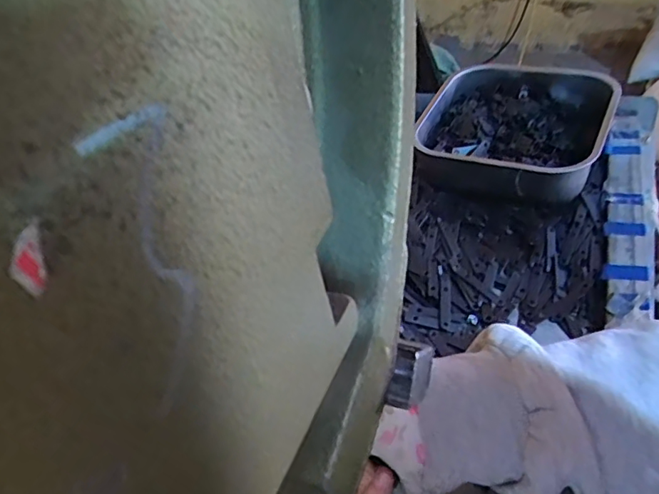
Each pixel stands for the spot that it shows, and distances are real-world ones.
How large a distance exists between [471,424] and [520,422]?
0.03 metres

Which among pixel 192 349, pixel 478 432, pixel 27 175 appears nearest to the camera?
pixel 27 175

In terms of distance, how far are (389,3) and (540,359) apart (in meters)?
0.22

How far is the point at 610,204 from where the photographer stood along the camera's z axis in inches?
20.01

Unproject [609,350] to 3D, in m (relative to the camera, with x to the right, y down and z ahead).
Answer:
(0.161, 0.059, 0.323)

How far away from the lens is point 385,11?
0.525 ft

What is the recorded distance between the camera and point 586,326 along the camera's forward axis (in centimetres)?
43.5

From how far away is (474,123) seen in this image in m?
0.60

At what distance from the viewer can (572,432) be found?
0.28 metres

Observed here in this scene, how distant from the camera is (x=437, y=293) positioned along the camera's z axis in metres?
0.47

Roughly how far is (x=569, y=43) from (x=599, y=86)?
2278 millimetres

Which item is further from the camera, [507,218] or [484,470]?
[507,218]

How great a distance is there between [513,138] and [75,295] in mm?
557

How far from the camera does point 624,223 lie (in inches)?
19.15

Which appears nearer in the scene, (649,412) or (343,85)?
(343,85)

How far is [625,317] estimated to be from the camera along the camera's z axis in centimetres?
40.8

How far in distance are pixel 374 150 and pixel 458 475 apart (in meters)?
0.20

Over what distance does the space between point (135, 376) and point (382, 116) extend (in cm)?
11.4

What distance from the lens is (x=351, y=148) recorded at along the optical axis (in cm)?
17.6

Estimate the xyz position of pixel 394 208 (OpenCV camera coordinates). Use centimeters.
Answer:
(2.0, -1.2, 17.5)

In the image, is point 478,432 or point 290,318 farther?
point 478,432

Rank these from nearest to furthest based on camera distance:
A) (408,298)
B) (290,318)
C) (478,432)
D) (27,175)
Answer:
(27,175) < (290,318) < (478,432) < (408,298)

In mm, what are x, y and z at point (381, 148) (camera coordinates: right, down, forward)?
(16, -30, 172)
